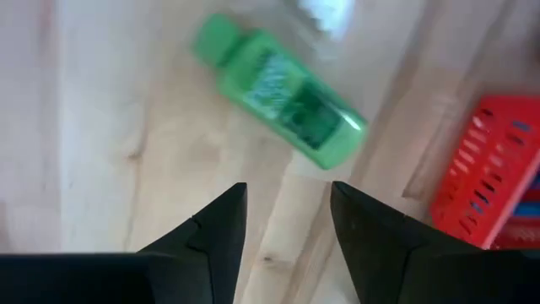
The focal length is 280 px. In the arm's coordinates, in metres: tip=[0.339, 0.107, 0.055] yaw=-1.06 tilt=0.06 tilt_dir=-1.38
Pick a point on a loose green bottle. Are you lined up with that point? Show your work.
Loose green bottle: pixel (281, 106)
Where the gripper would land: (280, 142)
Error right in the image: about -0.003 m
Error up in the image: about 0.029 m
Image right, in the arm's axes = (cos(yaw), sin(yaw)) = (cos(-1.06), sin(-1.06)) = (0.489, -0.872)
Image up, in the arm's axes = (-sin(yaw), cos(yaw)) = (0.872, 0.489)
Move = error right * image right + error up * image up = -0.003 * (0.489, -0.872) + 0.029 * (0.872, 0.489) = (0.024, 0.017) m
Goal = tip + move = (0.339, 0.107) + (0.024, 0.017) = (0.363, 0.124) m
Distance to move = sqrt(0.024^2 + 0.017^2) = 0.029 m
Lined up (within 0.02 m)? 0.029 >= 0.02, so no
